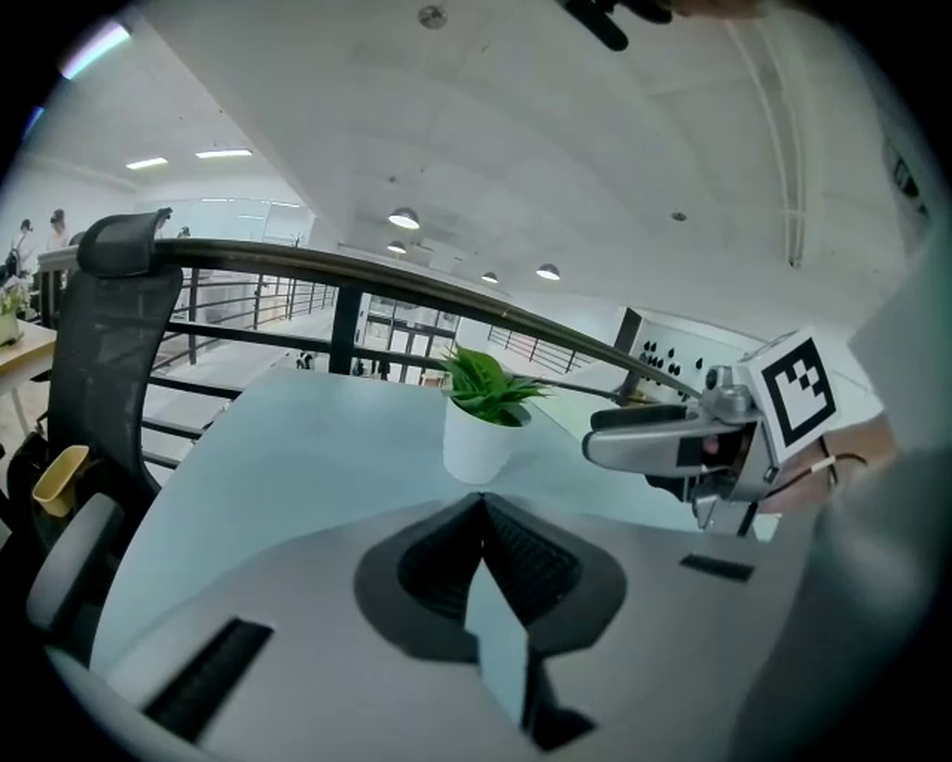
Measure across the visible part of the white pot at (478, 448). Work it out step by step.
Physical span ≈ 8.2 cm
Edge pixels: (443, 437), (510, 453)
Apparent span = √((510 − 443)² + (453 − 437)²) = 69 px
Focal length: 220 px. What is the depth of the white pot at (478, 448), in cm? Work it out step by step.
Depth = focal length × physical span ÷ apparent span = 220 × 8.2 ÷ 69 = 26.1 cm
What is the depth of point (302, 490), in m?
0.182
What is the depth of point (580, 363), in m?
5.072
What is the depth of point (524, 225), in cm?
441.6
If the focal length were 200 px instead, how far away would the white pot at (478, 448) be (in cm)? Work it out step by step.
Depth = focal length × physical span ÷ apparent span = 200 × 8.2 ÷ 69 = 23.8 cm
